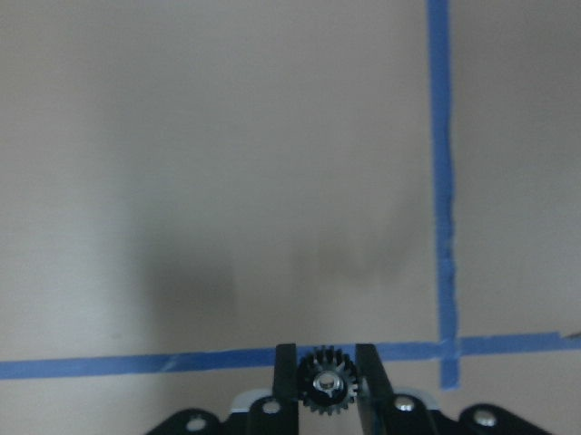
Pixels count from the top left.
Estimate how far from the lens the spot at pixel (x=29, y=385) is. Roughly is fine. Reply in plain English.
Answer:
The depth is 23 cm.
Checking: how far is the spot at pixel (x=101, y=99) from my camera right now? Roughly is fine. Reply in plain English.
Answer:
About 21 cm from the camera.
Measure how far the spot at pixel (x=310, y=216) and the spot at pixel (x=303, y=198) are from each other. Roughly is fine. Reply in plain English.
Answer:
The distance is about 1 cm.
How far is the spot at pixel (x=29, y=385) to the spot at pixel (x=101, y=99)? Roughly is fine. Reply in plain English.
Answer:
Around 16 cm, point to point.
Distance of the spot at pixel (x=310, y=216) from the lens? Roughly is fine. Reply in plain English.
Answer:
Roughly 22 cm.
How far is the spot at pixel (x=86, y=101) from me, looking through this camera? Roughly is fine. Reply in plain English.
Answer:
Somewhere near 21 cm.
